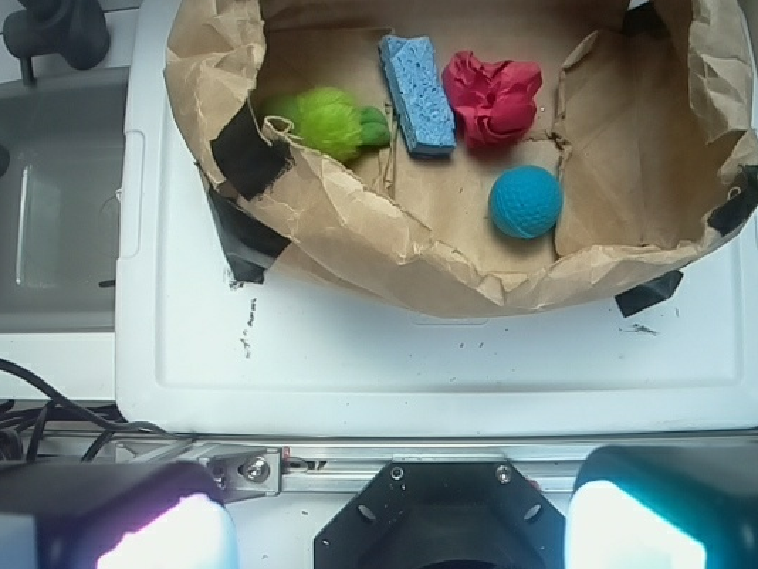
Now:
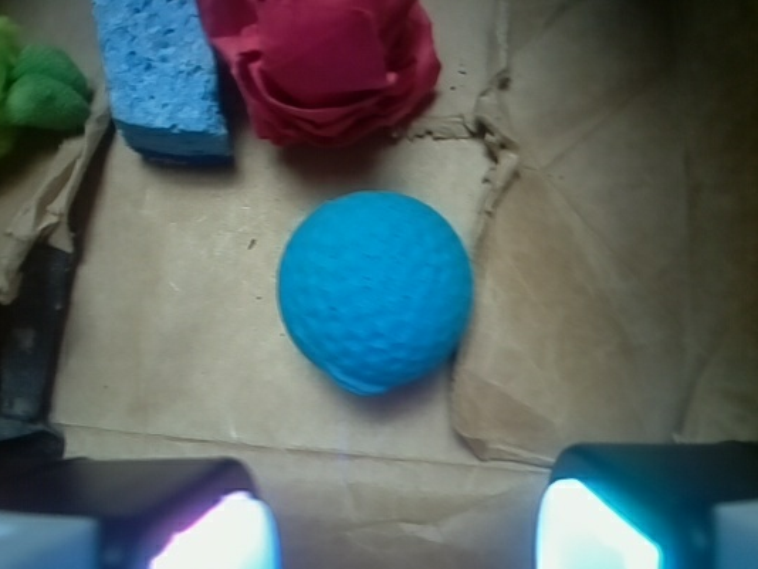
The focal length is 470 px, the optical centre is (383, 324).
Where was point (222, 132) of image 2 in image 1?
[455, 145]
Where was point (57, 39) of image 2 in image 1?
[356, 99]
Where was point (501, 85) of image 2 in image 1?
[562, 117]
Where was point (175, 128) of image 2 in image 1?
[441, 144]
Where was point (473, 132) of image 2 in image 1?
[550, 137]
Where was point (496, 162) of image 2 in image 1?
[562, 149]
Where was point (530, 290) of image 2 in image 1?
[579, 200]
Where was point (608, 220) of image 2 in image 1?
[608, 171]
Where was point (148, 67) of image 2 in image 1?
[428, 120]
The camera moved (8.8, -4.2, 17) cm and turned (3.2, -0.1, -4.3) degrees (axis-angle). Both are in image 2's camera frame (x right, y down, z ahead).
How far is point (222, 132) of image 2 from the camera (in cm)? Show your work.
Same point in image 1: (455, 145)
Lens distortion: small
Without the rotation = (455, 145) rotated by (-3.2, 0.1, 4.3) degrees = (466, 180)
Parallax in x = 466 − 222 = 244 px
Pixels from centre = 466 − 383 = 83 px
Depth = (focal length × move right − pixels from centre × move ahead) / parallax = (470 × 8.8 − 83 × 17) / 244 = (4136 − 1411) / 244 = 2725 / 244 = 11.2 cm
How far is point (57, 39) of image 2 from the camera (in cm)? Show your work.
Same point in image 1: (356, 99)
Lens distortion: too large to triangulate
Estimated depth ≈ 12.4 cm
